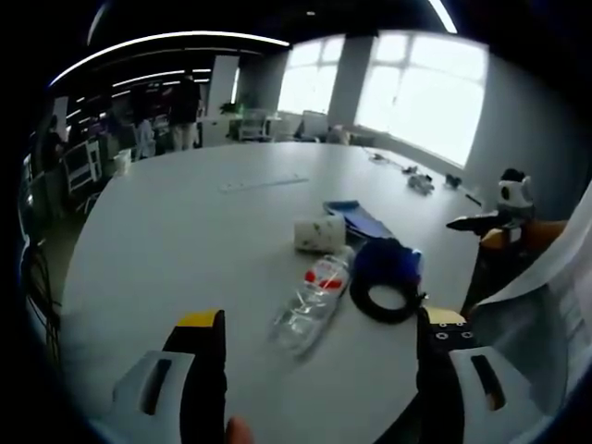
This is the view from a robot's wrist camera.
Q1. Given point [326, 395] and point [404, 193], return the one closer to the camera.
A1. point [326, 395]

Q2. How far is the paper cup at [320, 234] from where the picture was taken? [m] Roughly is fine.
A2. 0.32

Q3. Of point [288, 96] and point [317, 327], which sits deeper in the scene?
A3. point [288, 96]

Q4. Which has the lower depth value, point [456, 289] or point [335, 299]?
A4. point [335, 299]

